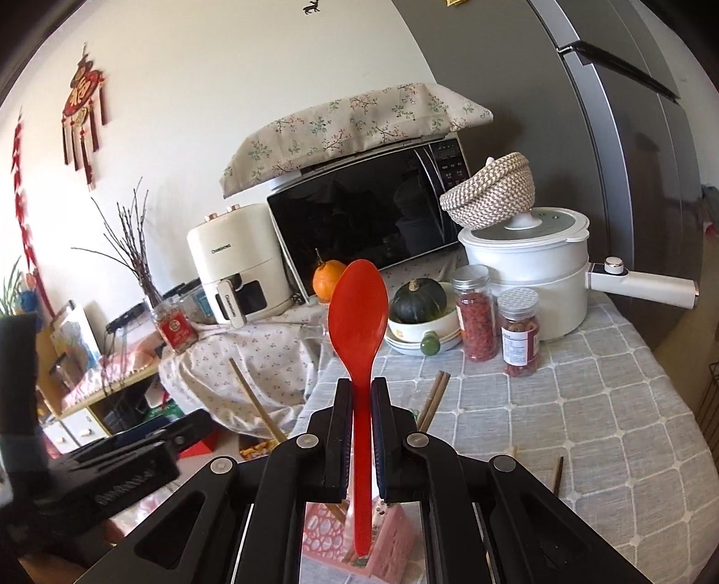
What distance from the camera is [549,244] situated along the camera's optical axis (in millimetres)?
304

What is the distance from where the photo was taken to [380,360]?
509mm

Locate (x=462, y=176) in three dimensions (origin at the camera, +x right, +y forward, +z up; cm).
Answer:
(23.0, 57.0, 26.7)

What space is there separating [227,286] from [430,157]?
20.52 inches

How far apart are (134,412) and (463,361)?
3.509ft

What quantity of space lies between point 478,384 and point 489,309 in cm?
11.2

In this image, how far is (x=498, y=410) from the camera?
310 mm

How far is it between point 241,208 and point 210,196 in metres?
0.307

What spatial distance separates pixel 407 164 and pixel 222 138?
0.630 meters

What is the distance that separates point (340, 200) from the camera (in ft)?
1.834

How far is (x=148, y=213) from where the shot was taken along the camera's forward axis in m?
0.770

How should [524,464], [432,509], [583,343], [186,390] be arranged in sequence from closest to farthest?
1. [432,509]
2. [524,464]
3. [583,343]
4. [186,390]

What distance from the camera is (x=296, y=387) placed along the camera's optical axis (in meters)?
0.675

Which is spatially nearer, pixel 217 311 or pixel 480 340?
pixel 480 340

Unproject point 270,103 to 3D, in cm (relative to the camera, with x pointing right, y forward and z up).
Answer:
(-28.7, 73.2, 62.4)

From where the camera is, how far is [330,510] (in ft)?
0.595

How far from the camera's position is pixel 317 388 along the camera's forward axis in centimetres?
49.4

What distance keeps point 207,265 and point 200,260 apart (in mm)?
26

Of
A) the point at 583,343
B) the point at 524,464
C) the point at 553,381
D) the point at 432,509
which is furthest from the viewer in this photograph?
the point at 583,343

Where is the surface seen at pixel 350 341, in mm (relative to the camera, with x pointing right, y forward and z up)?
(-4, 126, -23)

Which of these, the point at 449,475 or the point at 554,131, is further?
the point at 554,131

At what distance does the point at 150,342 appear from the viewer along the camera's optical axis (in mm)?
760

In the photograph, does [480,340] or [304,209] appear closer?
[480,340]
